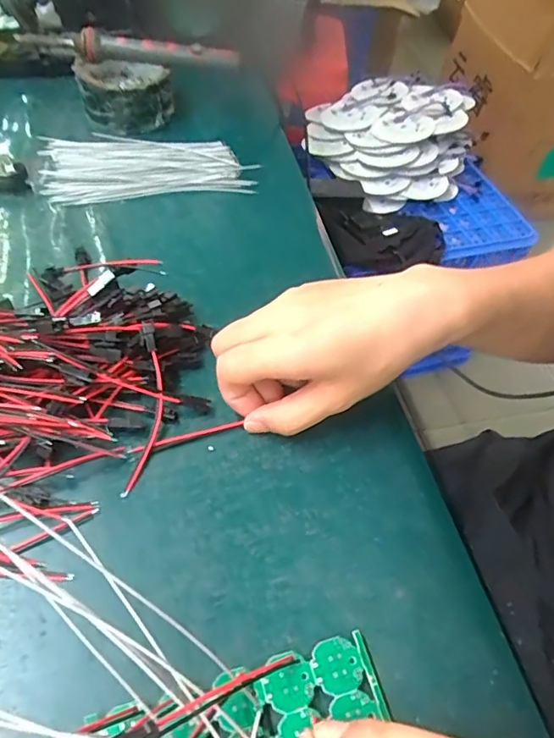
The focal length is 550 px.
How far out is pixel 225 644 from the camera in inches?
9.76

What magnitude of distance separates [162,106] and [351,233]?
46.5 centimetres

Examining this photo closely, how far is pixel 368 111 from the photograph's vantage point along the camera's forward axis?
1.101 meters

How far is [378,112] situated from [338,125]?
8.3 centimetres

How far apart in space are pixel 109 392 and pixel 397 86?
1078 millimetres

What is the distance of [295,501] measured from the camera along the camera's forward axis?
0.293m

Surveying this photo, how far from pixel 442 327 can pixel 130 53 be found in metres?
0.407

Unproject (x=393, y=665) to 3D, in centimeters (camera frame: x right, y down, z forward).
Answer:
(5.3, 13.4, 24.7)

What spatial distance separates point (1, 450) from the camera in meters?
0.281

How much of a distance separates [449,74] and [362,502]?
1685 millimetres

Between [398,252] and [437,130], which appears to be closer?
[398,252]

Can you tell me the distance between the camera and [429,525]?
288 millimetres

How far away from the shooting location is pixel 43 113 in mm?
501

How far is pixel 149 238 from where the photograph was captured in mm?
409

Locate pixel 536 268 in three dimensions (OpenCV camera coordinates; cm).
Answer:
(16.7, -6.5, 35.1)

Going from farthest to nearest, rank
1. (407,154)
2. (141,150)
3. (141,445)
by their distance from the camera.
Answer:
(407,154)
(141,150)
(141,445)

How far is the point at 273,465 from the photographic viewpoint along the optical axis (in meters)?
0.305

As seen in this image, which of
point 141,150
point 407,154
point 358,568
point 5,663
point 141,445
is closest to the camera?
point 5,663

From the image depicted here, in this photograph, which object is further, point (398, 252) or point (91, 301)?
point (398, 252)

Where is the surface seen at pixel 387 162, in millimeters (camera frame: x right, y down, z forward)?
(209, -390, 1033)

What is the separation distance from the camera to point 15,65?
55.0 cm

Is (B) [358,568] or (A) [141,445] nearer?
(B) [358,568]

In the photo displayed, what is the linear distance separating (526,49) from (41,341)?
1401 millimetres
